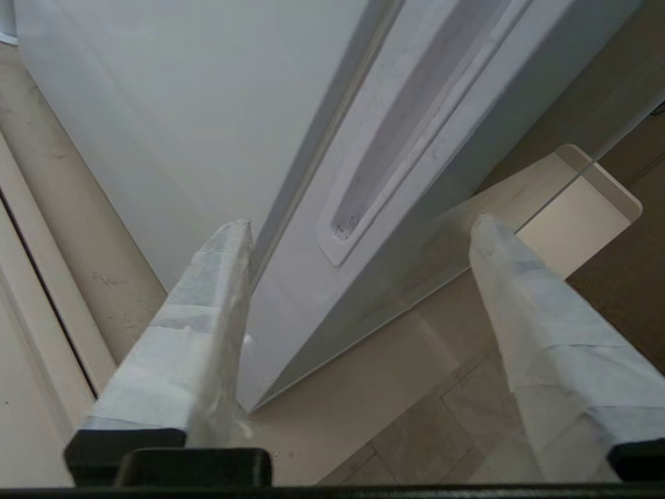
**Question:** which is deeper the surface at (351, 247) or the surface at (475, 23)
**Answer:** The surface at (351, 247)

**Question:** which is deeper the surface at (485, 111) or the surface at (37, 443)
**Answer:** The surface at (37, 443)

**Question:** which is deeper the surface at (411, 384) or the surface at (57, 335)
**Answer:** The surface at (411, 384)

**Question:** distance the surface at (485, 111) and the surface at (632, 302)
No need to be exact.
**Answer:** Roughly 204cm

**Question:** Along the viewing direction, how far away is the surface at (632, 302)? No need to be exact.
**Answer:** Roughly 180cm

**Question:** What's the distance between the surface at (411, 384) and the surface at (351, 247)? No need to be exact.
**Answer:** Roughly 25cm

